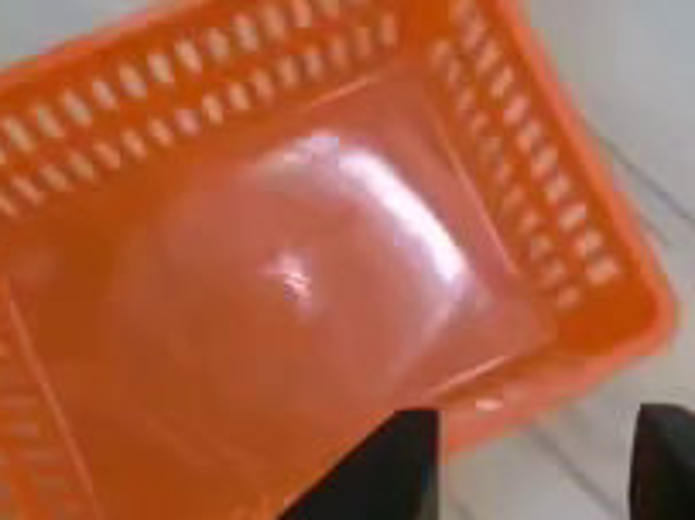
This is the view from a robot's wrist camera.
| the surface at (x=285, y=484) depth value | 269 millimeters |
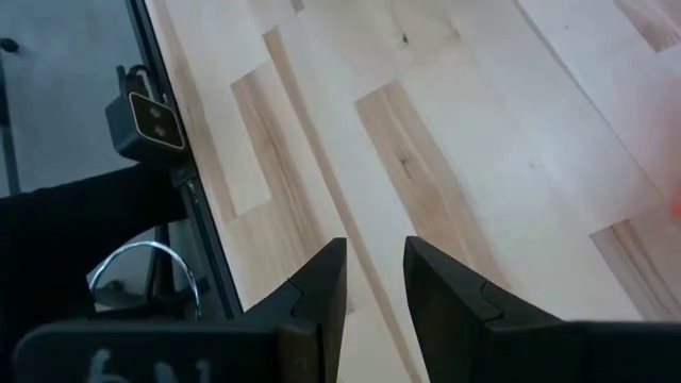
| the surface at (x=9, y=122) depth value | 1929 millimeters |
